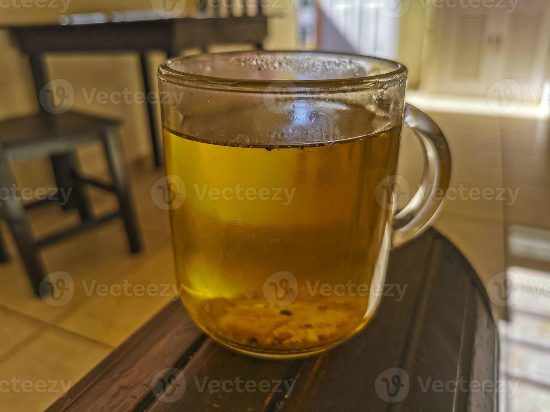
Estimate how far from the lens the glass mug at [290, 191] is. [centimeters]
21.4
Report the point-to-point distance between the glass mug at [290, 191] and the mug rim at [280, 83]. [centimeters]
3.5
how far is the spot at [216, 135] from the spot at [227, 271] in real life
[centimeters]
4.6
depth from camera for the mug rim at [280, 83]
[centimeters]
20.1
